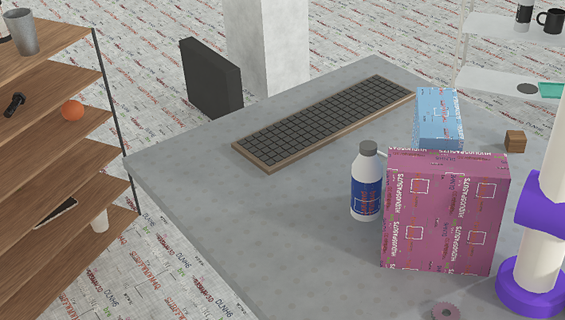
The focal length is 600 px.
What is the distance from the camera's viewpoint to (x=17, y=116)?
1.590 m

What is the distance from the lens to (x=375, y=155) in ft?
3.310

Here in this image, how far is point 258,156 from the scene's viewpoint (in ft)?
3.990

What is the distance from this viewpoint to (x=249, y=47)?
258.7cm

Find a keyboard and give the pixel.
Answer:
(321, 123)

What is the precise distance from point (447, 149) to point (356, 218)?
0.239 m

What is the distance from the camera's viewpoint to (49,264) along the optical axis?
6.282 ft

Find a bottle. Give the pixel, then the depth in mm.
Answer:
(366,183), 1018 mm

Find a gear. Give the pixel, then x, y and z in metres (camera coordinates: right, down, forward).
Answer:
[445, 319], at (0.240, 0.234, 0.881)

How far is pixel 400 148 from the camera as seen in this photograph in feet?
2.963

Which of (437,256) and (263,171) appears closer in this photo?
(437,256)

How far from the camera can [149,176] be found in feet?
3.960

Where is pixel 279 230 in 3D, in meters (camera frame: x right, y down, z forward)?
(-0.005, 0.124, 1.065)

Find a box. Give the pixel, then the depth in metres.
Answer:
[443,210], 0.888 metres

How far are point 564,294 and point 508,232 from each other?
0.568 feet

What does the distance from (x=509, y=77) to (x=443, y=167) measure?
80.39 inches

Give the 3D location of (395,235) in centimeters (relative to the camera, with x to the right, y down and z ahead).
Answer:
(17.6, 11.6, 93.4)

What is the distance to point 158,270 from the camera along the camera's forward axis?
74.19 inches

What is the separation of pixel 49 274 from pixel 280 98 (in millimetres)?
988
